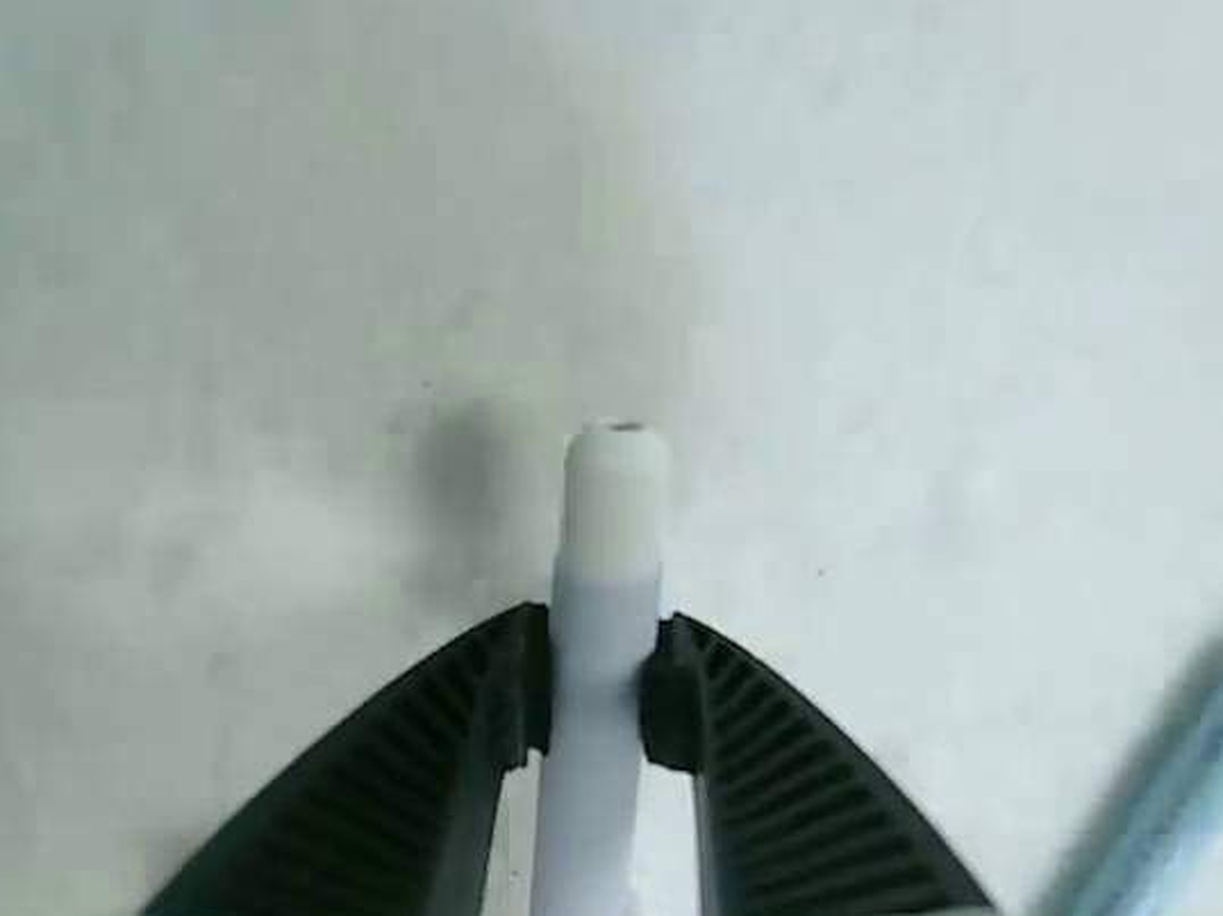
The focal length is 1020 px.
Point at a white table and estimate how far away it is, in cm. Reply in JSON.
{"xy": [210, 280], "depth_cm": 13.5}
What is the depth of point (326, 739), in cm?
10.6
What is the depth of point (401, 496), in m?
0.14
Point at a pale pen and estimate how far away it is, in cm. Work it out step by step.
Position in the image: (592, 801)
Endpoints: (550, 732), (641, 738)
Size in the image = √((641 - 550)² + (738 - 732)²) = 91 px
Real size ≈ 1.2 cm
Depth = focal length × real size / size in the image = 1020 × 1.2 / 91 = 13.5 cm
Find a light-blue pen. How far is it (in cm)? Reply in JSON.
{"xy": [1187, 792], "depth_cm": 16.1}
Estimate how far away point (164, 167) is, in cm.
12.8
